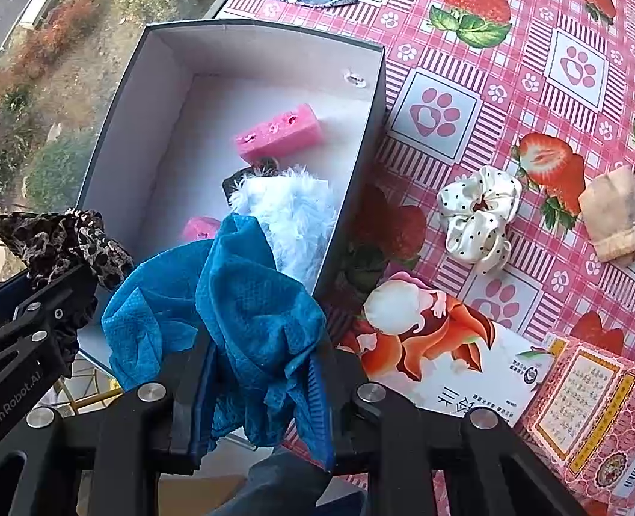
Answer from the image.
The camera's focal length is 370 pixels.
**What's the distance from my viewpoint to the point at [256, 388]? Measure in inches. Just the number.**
4.0

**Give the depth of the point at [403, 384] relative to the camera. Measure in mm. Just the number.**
242

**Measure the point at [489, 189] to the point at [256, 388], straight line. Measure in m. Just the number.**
0.241

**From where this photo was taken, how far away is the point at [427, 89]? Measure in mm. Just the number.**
303

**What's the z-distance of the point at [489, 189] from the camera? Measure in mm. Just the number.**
265

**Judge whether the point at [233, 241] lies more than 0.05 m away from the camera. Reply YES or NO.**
YES

